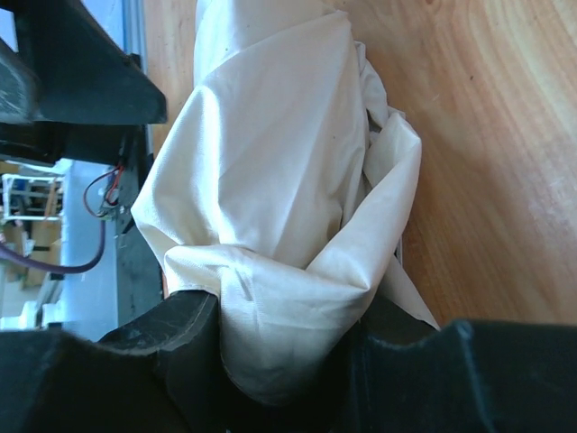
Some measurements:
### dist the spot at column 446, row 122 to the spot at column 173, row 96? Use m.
0.259 meters

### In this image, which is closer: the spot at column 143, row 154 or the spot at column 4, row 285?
the spot at column 143, row 154

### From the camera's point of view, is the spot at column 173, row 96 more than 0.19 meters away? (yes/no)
yes

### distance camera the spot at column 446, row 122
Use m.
0.120 meters

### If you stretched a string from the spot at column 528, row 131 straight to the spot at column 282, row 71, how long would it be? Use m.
0.067 meters

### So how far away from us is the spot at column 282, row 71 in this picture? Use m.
0.105 meters

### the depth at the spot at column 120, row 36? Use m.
0.507 meters

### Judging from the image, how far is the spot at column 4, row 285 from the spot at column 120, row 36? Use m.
3.855 meters

